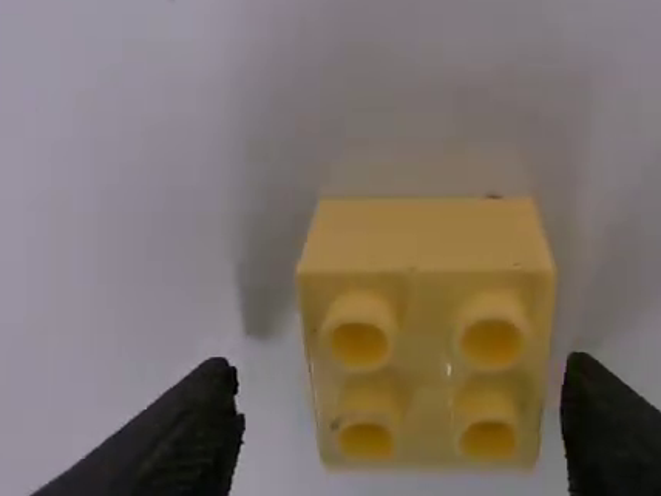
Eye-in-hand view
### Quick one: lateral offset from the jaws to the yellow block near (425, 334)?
Right: 0.3 centimetres.

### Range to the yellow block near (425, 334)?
About 7.5 centimetres.

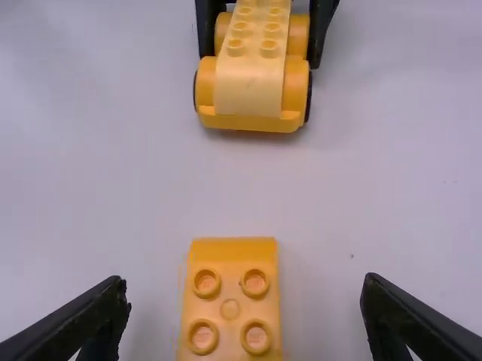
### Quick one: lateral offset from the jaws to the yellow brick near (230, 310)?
Left: 0.4 centimetres.

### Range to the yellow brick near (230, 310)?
About 9.2 centimetres.

